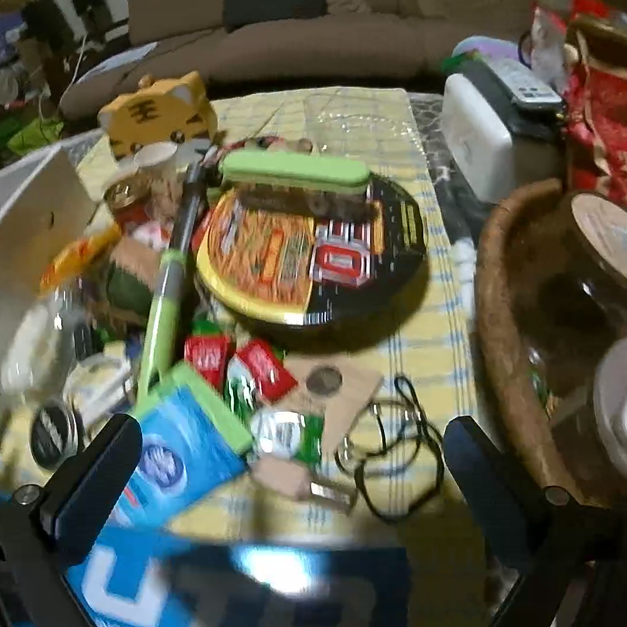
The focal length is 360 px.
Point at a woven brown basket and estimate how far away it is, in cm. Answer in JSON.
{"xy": [510, 368], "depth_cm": 15.0}
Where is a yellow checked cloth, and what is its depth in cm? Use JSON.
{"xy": [370, 124], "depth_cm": 42.2}
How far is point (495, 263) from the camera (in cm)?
18.6
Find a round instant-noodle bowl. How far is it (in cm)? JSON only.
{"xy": [272, 268], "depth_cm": 23.7}
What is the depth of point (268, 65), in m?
0.853
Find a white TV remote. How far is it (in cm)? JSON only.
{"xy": [529, 93], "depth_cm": 21.3}
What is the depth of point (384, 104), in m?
0.457
